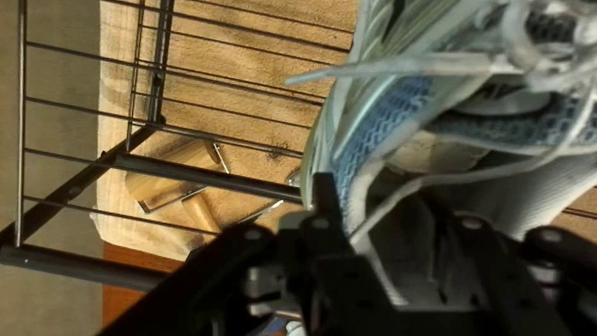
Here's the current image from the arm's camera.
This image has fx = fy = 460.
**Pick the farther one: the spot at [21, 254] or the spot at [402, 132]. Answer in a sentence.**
Between the spot at [21, 254] and the spot at [402, 132], the greater distance from the camera belongs to the spot at [21, 254].

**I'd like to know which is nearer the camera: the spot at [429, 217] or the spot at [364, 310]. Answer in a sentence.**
Of the spot at [429, 217] and the spot at [364, 310], nearest the camera position is the spot at [364, 310].

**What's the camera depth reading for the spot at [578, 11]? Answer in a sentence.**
The camera sees the spot at [578, 11] at a depth of 0.114 metres.

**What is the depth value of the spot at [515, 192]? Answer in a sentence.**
The distance between the lens and the spot at [515, 192] is 0.144 metres.

